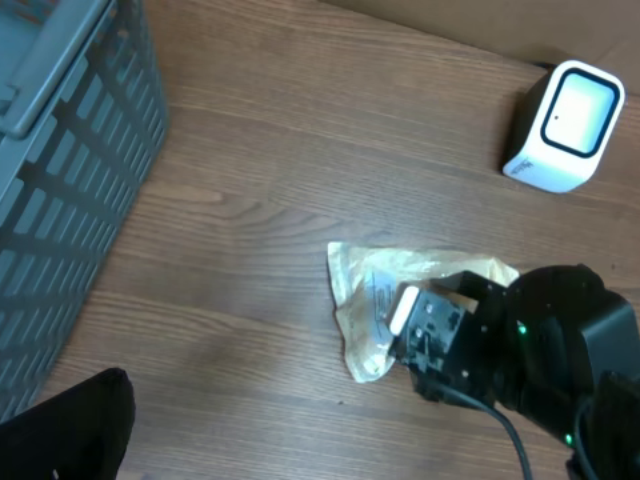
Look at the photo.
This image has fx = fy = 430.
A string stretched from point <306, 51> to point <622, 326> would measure 430 mm.
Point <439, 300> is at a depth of 325 mm.
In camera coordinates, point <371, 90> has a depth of 509 mm.
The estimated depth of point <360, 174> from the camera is 493 mm.
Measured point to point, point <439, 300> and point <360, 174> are 212 mm apart.
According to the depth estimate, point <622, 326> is 221 mm from the camera.
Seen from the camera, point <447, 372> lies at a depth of 334 mm.
